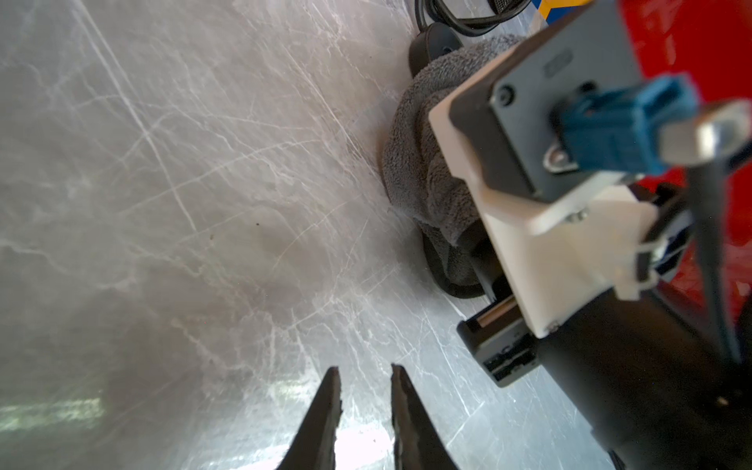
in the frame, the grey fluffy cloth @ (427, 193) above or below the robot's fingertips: Above.
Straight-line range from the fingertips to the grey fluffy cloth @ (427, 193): 9.8 cm.
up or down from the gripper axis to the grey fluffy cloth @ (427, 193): Up.
